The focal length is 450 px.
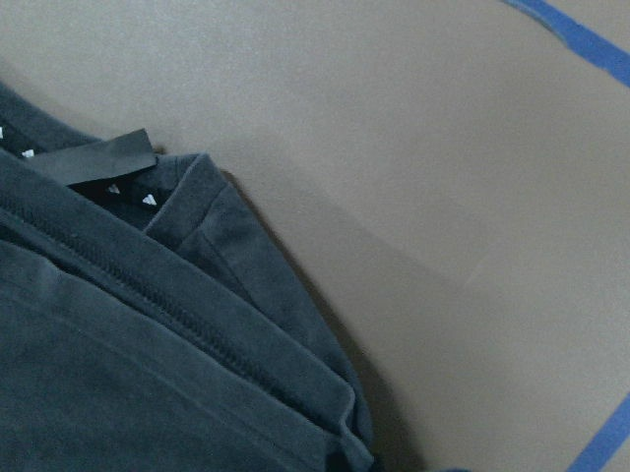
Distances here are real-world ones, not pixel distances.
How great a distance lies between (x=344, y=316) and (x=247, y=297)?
41 millimetres

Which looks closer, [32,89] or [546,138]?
[546,138]

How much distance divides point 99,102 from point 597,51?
20.4 centimetres

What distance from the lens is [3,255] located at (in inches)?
7.35

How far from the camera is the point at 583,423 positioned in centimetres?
18.2

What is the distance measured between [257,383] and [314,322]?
3.1 centimetres

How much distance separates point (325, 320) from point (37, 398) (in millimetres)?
122

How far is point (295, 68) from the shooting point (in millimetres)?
188

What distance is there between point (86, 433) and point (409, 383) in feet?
0.432

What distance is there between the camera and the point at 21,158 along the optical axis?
0.198 m

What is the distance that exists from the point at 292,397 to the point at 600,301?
12.6 cm

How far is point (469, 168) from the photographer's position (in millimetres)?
182

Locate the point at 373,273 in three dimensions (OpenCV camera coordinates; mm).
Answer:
(24, 16, 189)

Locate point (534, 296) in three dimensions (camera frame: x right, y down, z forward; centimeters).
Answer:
(8.7, 2.5, 18.1)

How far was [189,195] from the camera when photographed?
0.600 feet

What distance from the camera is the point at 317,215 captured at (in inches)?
7.49

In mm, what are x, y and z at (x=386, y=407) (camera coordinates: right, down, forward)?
(29, 73, 191)

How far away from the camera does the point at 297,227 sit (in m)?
0.191

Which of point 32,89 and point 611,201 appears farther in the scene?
point 32,89

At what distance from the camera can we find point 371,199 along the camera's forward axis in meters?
0.187

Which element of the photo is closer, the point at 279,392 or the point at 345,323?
the point at 279,392
